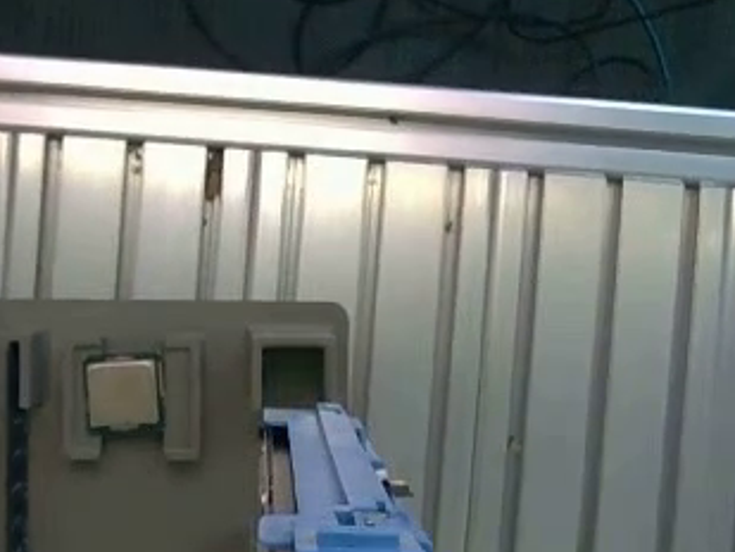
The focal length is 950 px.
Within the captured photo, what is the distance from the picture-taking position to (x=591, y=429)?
1.596 feet

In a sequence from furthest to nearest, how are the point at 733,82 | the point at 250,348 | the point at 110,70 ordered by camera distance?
the point at 733,82, the point at 110,70, the point at 250,348

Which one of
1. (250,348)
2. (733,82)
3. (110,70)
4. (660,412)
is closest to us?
(250,348)

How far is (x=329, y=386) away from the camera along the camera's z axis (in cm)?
43.5

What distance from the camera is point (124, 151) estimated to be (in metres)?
0.46

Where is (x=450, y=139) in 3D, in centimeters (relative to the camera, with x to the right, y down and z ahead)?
(4.0, -6.8, 47.6)

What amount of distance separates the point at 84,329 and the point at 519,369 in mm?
217

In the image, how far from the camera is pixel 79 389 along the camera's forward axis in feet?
1.44

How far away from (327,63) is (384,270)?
88.8 centimetres

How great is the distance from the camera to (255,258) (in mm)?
465

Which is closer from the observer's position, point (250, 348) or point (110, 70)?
point (250, 348)

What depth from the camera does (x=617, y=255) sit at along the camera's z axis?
0.49 meters

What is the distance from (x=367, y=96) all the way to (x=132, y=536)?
245mm

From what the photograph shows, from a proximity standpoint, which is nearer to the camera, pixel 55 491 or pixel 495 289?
pixel 55 491

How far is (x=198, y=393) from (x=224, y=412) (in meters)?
0.02

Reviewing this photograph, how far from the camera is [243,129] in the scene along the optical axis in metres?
0.46

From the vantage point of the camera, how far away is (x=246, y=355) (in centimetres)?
45.4

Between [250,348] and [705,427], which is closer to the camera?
[250,348]

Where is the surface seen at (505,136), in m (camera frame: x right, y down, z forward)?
(0.069, -0.070, 0.485)

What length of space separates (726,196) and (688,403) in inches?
4.18

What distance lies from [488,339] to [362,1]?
0.93 meters

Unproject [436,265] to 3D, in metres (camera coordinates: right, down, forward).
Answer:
(0.033, -0.005, 0.476)

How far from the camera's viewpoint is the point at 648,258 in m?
0.49
